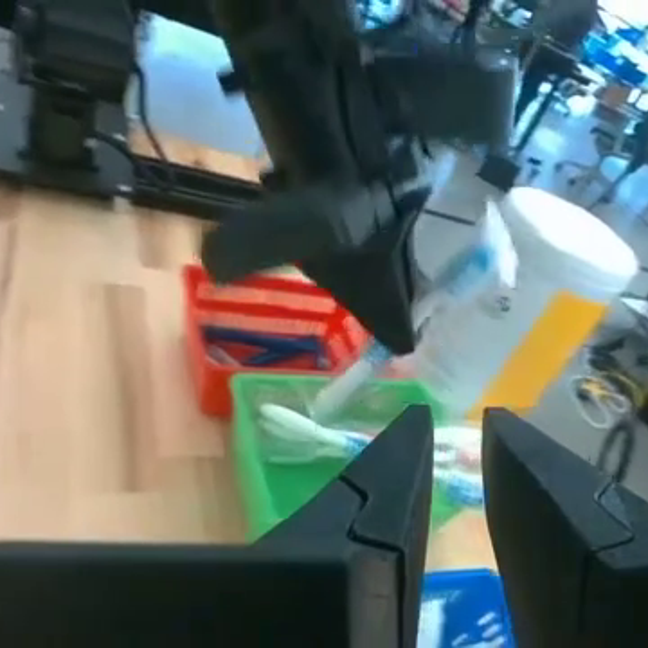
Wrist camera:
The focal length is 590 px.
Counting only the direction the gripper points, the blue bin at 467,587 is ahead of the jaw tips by 16.8 centimeters.
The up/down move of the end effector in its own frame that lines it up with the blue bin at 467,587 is 20.5 centimeters down.
